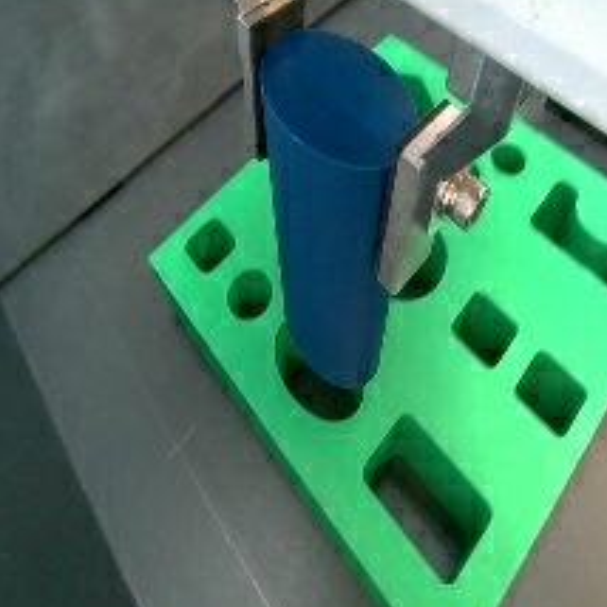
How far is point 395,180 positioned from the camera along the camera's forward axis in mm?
118

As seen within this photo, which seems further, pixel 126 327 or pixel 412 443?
pixel 126 327

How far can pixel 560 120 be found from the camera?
364 millimetres

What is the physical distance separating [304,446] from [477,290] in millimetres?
117

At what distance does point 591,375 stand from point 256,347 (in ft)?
0.57

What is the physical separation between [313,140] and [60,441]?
24.9 centimetres

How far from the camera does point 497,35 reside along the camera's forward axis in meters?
0.07

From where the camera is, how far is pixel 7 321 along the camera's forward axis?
325 mm

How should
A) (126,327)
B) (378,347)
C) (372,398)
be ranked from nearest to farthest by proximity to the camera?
1. (378,347)
2. (372,398)
3. (126,327)

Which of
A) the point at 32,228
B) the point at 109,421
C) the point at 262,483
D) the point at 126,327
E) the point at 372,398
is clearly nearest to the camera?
the point at 372,398

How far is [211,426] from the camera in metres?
0.28

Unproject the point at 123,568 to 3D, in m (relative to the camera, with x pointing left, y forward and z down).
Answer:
(0.102, 0.254, 0.113)

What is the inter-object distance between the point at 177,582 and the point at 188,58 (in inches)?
12.33

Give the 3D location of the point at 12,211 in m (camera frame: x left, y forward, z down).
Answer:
(0.225, 0.339, -0.053)

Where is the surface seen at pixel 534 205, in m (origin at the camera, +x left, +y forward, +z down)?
(-0.142, 0.269, -0.045)

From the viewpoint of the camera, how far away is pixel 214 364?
27.4cm

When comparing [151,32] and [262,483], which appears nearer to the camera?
[262,483]

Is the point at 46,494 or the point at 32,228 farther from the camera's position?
the point at 32,228

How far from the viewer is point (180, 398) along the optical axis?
0.29m

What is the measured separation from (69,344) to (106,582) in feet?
0.44

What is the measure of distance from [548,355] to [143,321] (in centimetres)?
25.9

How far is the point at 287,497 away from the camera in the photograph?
262 millimetres

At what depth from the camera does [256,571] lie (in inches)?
9.74
